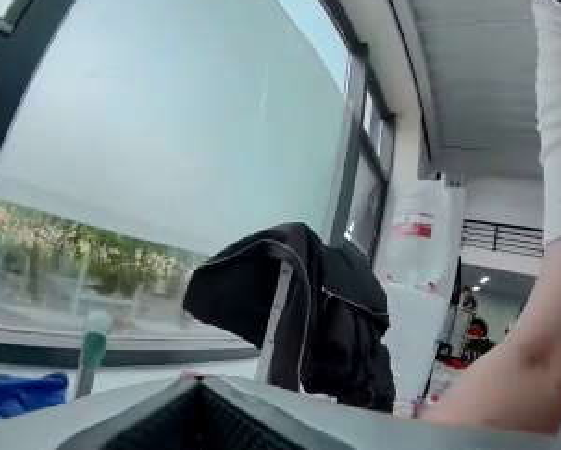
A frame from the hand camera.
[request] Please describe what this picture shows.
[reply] The picture shows an indoor space with a black garment draped over an upright support beside a large frosted window, with white stacked items and part of a person's bare arm to the right.
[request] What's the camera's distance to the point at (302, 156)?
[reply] around 59.1 in
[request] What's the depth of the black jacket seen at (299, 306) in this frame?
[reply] around 18.2 in
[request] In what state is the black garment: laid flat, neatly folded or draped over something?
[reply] Draped over something
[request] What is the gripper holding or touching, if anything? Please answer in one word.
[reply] Nothing
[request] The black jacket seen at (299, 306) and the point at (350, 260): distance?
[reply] around 8.5 in
